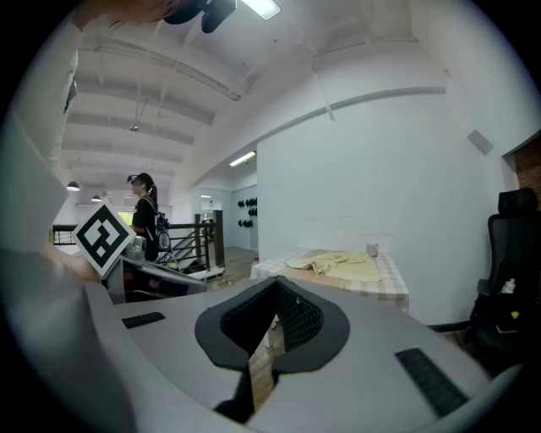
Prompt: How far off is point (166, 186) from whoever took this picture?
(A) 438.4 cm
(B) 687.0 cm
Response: A

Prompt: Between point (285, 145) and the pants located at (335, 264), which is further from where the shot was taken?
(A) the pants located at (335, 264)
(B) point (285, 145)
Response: B

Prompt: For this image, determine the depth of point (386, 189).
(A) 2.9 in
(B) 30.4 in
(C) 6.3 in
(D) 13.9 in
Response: B

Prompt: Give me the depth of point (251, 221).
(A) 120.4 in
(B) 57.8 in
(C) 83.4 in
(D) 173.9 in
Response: D

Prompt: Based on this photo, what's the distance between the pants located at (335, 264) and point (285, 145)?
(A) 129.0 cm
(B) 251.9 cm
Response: A

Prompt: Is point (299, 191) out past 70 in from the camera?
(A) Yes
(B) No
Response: B

